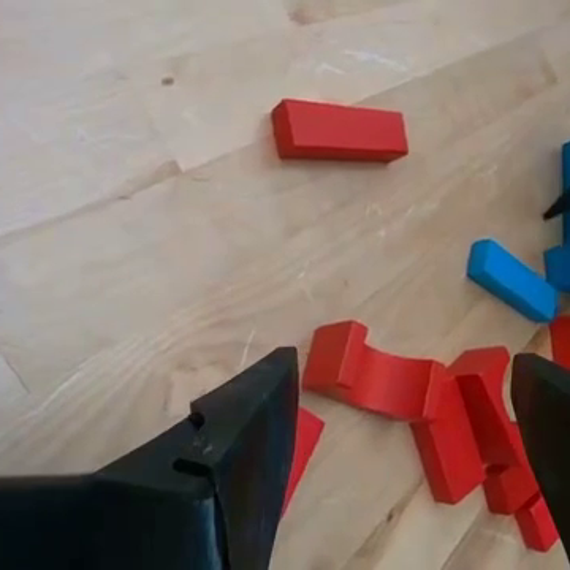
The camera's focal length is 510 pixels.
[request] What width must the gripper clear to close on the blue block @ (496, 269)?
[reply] Somewhere near 29 mm.
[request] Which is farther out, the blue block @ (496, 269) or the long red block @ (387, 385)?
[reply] The blue block lies farther out.
